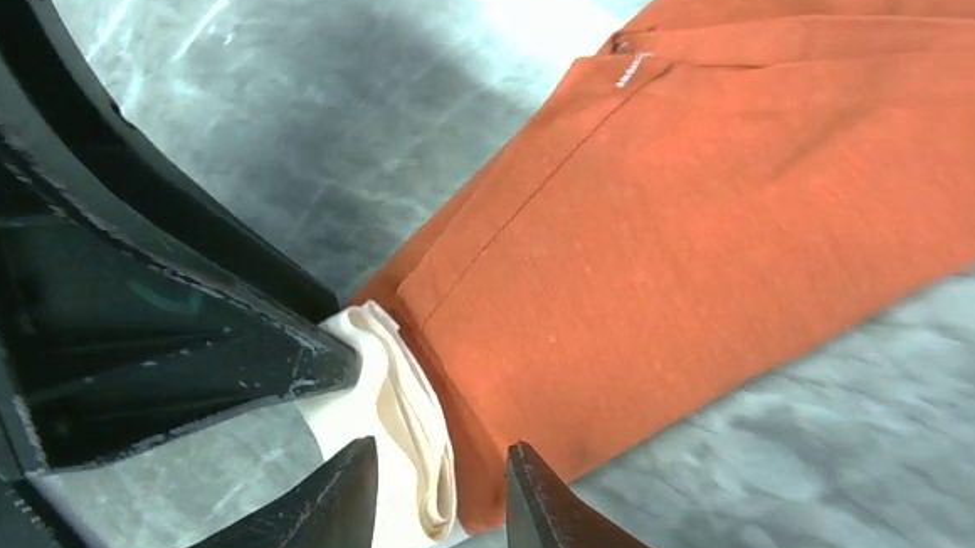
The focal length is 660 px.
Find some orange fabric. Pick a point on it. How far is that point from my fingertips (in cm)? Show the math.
Where the fingertips would meet: pixel (437, 456), depth: about 14.9 cm
Orange fabric: pixel (735, 184), depth: about 15.7 cm
Forward = object depth - fingertip depth = 15.7 - 14.9 = 0.8 cm
Right of the fingertips: about 7.1 cm
Down from the fingertips: about -6.4 cm
Straight-line distance = sqrt(forward^2 + right^2 + down^2) = sqrt(0.8^2 + 7.1^2 + (-6.4)^2) = 9.6 cm
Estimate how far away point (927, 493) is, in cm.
15.5
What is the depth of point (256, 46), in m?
0.21
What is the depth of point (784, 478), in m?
0.17
